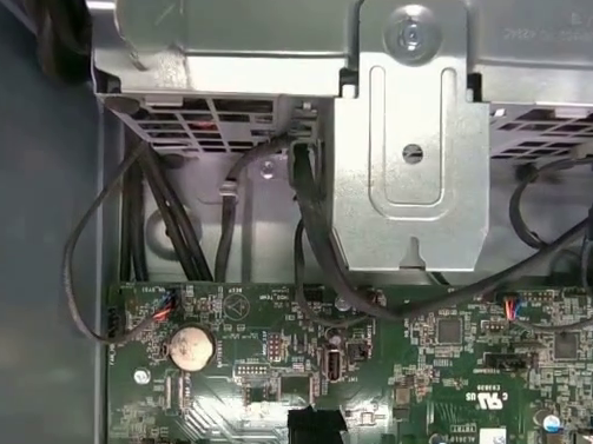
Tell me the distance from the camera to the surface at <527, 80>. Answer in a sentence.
Looking through the camera, the surface at <527, 80> is about 6.0 inches away.

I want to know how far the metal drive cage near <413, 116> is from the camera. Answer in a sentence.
Along the camera's viewing axis, the metal drive cage near <413, 116> is 5.7 inches out.

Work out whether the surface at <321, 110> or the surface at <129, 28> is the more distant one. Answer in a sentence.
Between the surface at <321, 110> and the surface at <129, 28>, the more distant from the lens is the surface at <321, 110>.

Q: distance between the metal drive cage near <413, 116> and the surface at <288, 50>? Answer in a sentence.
A straight line from the metal drive cage near <413, 116> to the surface at <288, 50> would be 1.7 inches long.

